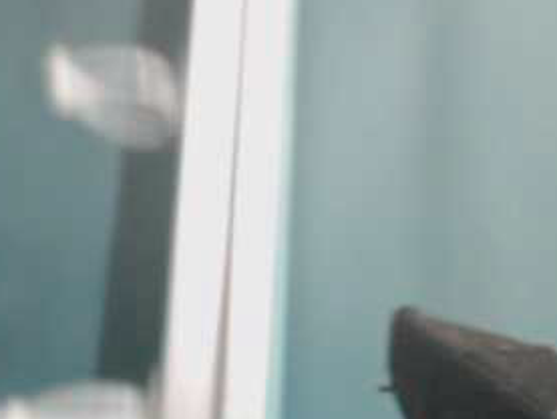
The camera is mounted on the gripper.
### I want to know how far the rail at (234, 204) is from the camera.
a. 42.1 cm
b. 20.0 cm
a

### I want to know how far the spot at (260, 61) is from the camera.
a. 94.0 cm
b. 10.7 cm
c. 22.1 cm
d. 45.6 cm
d

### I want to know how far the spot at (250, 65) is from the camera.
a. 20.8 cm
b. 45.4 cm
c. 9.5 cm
b

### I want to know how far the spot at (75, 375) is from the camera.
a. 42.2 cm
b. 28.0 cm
a

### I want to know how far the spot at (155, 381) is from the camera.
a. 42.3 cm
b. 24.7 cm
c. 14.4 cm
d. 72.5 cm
a

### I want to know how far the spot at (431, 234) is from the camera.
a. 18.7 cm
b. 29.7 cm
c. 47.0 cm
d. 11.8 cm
c

